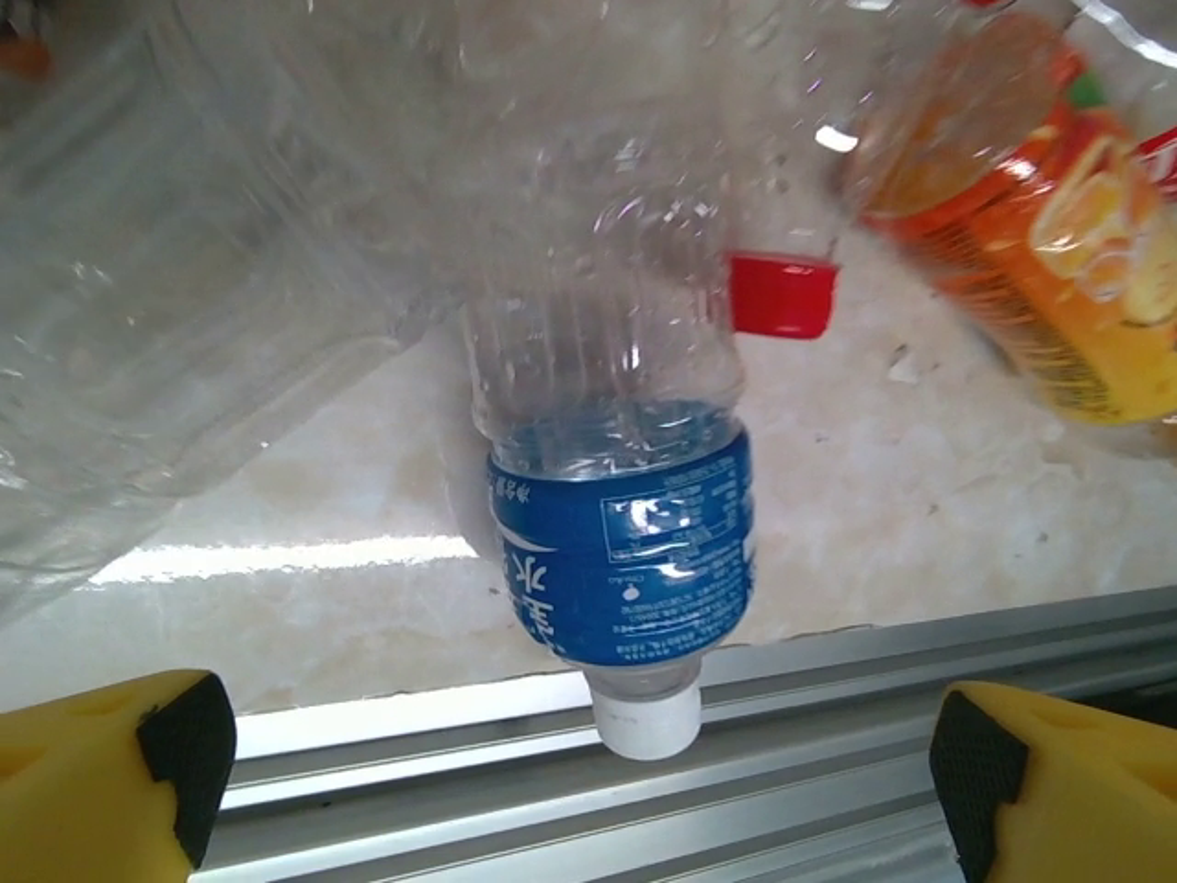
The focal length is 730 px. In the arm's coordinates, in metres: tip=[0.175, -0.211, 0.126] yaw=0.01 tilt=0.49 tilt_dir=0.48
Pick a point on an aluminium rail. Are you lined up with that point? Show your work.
Aluminium rail: at (828, 734)
Where the gripper would land: (401, 483)
Error right in the image ≈ 0.162 m
Error up in the image ≈ -0.124 m
Image right, in the arm's axes = (cos(yaw), sin(yaw)) = (cos(0.01), sin(0.01)) = (1.000, 0.010)
Image up, in the arm's axes = (-sin(yaw), cos(yaw)) = (-0.010, 1.000)
Move = error right × image right + error up × image up = 0.162 × (1.000, 0.010) + (-0.124) × (-0.010, 1.000) = (0.163, -0.122) m
Goal = tip + move = (0.175, -0.211) + (0.163, -0.122) = (0.338, -0.333) m
Length of the move = √(0.163² + (-0.122)²) = 0.204 m
Lined up (within 0.02 m)? 0.204 ≥ 0.02, so no
